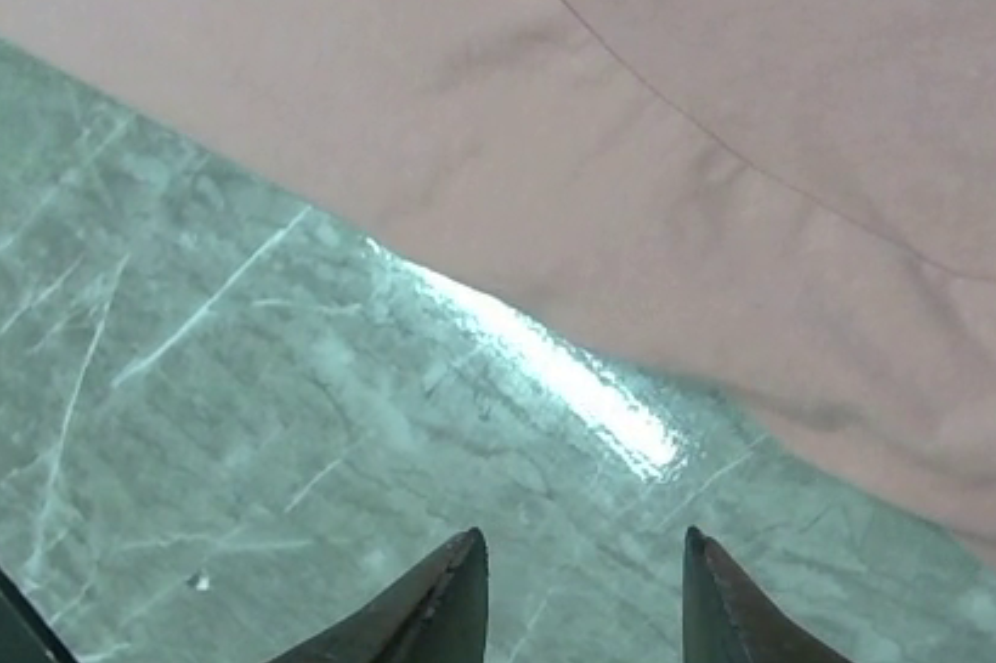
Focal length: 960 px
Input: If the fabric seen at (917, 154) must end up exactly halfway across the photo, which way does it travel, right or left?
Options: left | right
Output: left
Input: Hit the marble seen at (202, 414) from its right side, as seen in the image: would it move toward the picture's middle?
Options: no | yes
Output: no
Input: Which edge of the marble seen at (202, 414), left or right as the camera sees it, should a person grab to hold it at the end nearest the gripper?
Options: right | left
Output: right
